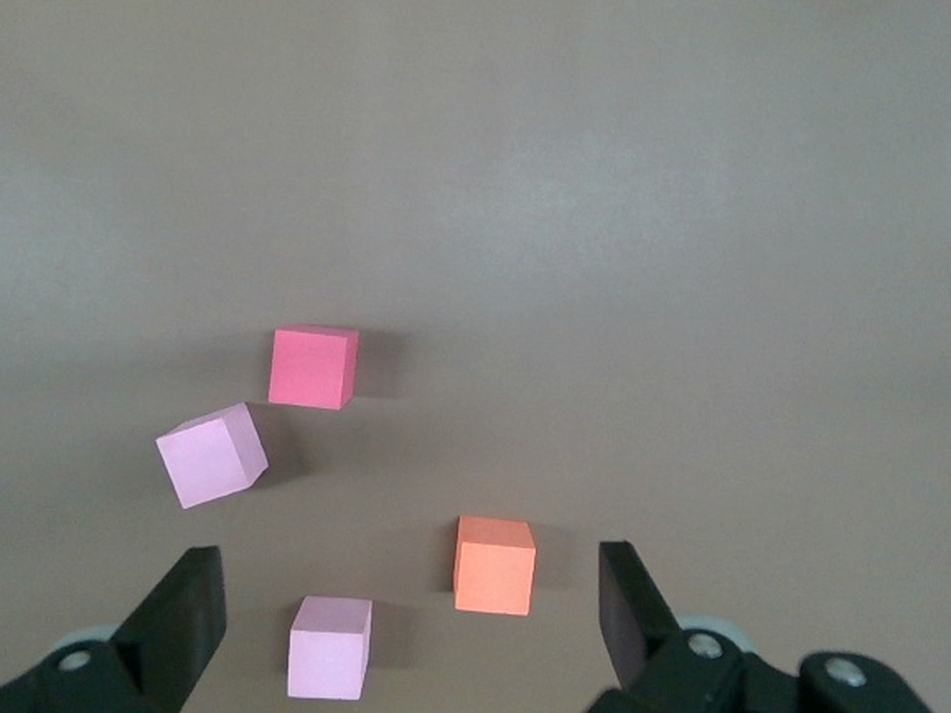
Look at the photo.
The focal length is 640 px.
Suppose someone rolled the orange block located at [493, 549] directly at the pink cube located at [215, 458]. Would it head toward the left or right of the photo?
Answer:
Left.
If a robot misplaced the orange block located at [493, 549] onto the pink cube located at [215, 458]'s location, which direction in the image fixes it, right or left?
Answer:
Right.
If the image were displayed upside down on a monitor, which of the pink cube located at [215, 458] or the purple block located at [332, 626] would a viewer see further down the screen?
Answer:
The pink cube.
